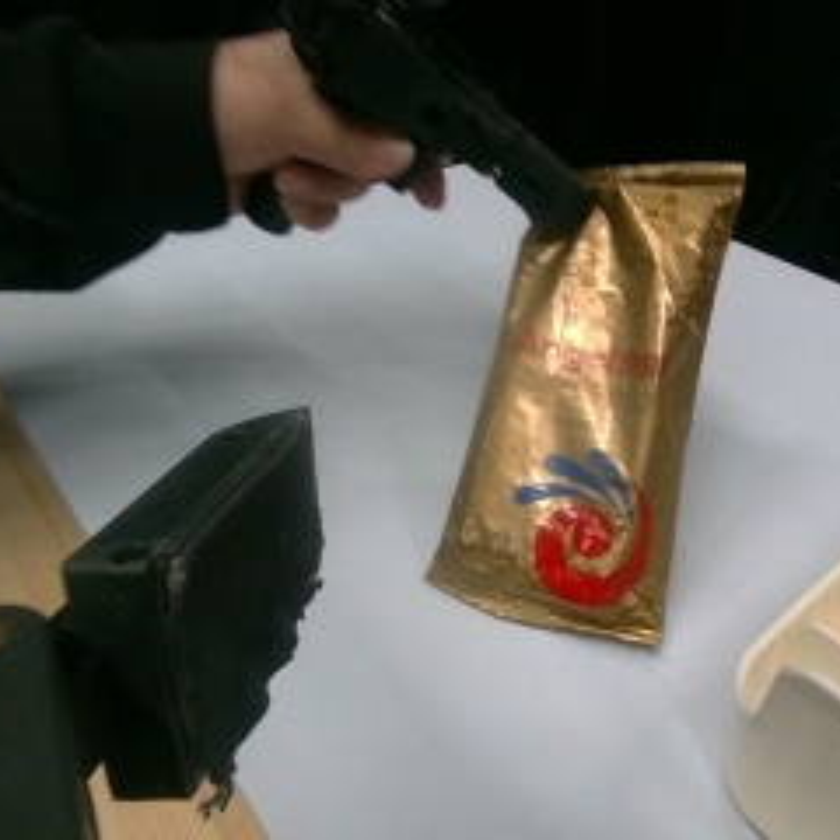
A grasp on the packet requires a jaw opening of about 84 mm.
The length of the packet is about 188 mm.
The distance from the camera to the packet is 299 mm.
